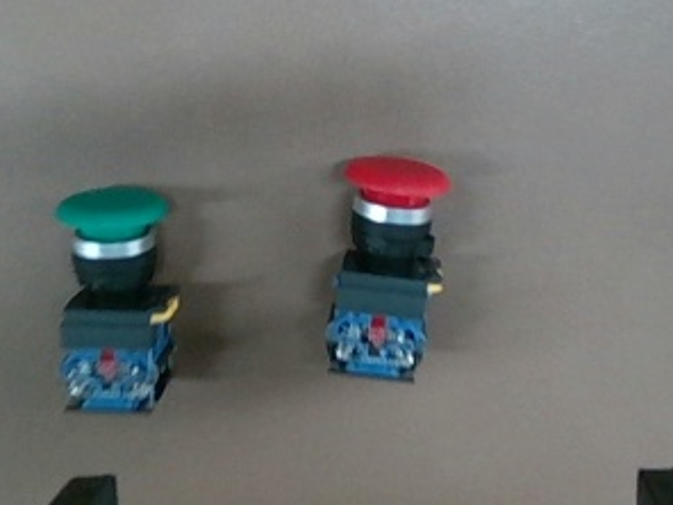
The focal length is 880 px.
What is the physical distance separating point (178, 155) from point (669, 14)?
7.70 inches

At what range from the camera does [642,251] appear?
1.118 ft

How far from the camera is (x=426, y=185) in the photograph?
31.4cm

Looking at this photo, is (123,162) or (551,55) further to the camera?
(123,162)

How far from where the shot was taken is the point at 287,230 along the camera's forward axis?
0.351 metres

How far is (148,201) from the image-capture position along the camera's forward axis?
0.337 meters

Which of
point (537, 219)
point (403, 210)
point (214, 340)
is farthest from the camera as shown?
point (214, 340)

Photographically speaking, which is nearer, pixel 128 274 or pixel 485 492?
pixel 128 274

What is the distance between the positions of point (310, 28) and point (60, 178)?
11.3cm

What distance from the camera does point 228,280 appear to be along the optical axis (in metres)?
0.358

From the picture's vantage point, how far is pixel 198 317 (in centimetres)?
36.3

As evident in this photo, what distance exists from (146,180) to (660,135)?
20.0 cm

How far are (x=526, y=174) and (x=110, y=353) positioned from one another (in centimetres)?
16.9

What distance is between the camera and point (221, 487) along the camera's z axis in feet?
1.251

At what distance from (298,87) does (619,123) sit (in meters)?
0.124

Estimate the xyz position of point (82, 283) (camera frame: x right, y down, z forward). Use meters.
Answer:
(-0.091, 0.010, 0.333)

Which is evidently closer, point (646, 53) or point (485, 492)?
point (646, 53)

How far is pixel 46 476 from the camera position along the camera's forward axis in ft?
1.265

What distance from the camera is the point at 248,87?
33.7 centimetres

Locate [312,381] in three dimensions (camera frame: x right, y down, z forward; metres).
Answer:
(-0.009, 0.051, 0.366)

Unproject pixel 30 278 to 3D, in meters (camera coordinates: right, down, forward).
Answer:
(-0.119, 0.009, 0.363)

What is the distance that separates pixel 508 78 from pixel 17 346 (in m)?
0.222

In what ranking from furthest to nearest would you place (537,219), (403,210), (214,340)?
1. (214,340)
2. (537,219)
3. (403,210)
